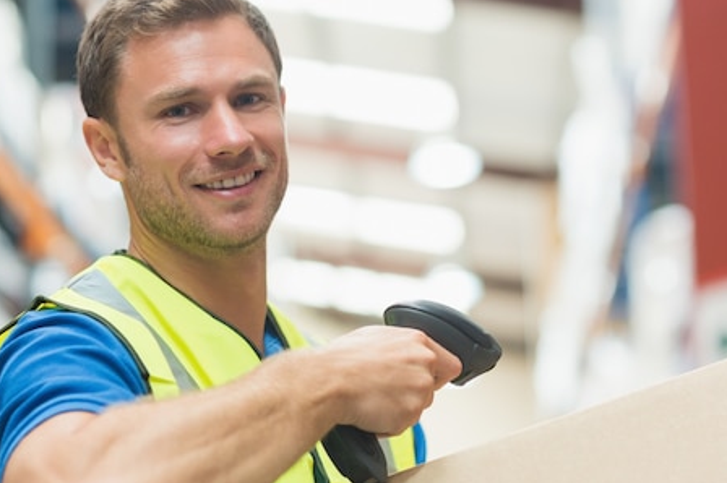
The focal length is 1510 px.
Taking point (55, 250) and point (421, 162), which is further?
point (421, 162)

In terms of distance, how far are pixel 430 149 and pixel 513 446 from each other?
13.6 metres

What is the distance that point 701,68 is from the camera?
657 centimetres

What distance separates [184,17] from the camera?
5.45ft

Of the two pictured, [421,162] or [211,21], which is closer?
[211,21]

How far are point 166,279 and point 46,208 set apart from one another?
495cm

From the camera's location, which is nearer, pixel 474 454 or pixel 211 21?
pixel 474 454

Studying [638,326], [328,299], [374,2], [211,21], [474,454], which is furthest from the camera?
[328,299]

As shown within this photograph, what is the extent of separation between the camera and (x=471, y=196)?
1668cm

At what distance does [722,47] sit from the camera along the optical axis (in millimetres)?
6588

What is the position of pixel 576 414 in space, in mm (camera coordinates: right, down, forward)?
(192, 156, 1359)

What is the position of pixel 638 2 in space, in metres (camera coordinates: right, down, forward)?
(1.37, -1.19, 7.56)

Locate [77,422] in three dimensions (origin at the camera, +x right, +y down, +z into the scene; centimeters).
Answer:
(-24, 15, 127)

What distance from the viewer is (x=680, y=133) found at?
23.0ft

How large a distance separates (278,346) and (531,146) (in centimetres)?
1359

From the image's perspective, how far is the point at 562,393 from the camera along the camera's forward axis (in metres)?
13.8

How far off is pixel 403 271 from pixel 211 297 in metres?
18.0

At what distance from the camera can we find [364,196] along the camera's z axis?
689 inches

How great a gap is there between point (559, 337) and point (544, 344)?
1625 mm

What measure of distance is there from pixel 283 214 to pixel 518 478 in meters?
16.8

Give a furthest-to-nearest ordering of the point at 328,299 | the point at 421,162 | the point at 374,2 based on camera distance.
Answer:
the point at 328,299 → the point at 421,162 → the point at 374,2

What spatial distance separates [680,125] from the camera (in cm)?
690

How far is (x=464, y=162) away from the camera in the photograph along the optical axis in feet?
49.9
